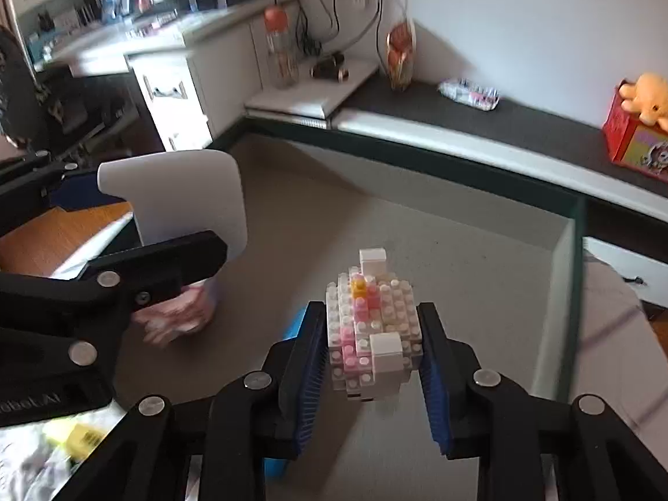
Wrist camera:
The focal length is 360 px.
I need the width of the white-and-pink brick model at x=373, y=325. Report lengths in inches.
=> 1.0 in
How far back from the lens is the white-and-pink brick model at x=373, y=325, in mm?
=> 96 mm
